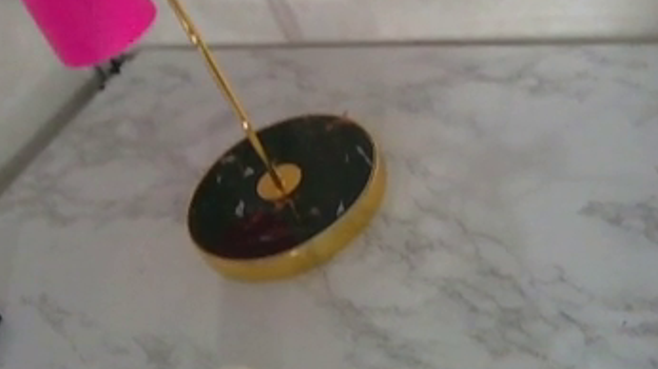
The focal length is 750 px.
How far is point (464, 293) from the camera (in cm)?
44.8
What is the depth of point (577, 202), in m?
0.469
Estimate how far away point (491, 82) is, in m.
0.588
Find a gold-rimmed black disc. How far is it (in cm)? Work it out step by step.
Location: (255, 233)
Endpoints: (195, 245), (379, 153)
Apparent size = sqrt((379 - 195)**2 + (245 - 153)**2) = 206 px
Actual size ~ 14.8 cm
Depth = focal length * actual size / apparent size = 750 * 14.8 / 206 = 53.9 cm
